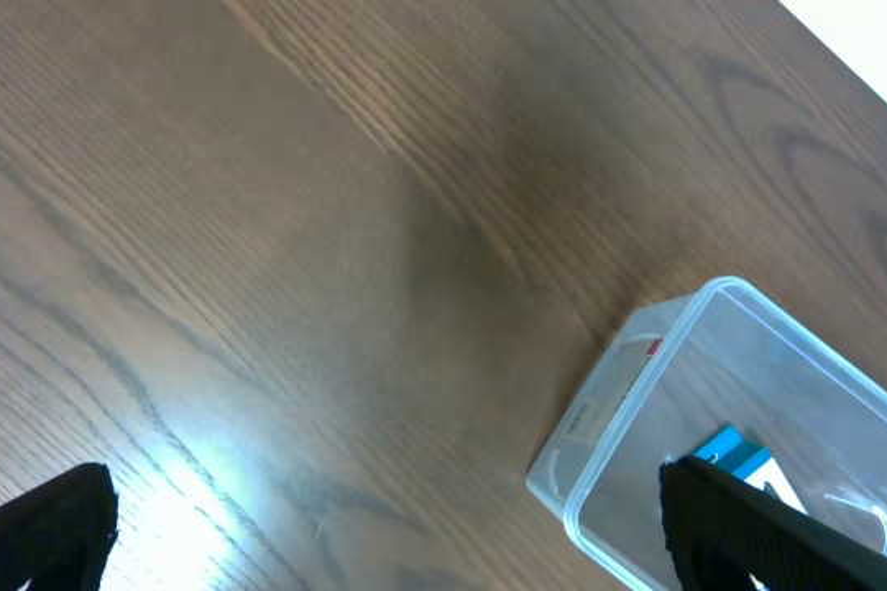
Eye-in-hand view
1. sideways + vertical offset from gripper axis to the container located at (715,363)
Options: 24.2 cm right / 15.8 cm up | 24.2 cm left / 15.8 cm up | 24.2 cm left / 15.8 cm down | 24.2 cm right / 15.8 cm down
24.2 cm right / 15.8 cm down
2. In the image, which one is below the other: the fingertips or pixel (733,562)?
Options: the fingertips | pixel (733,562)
pixel (733,562)
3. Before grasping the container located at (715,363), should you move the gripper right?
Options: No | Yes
Yes
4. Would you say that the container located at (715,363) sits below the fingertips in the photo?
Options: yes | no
no
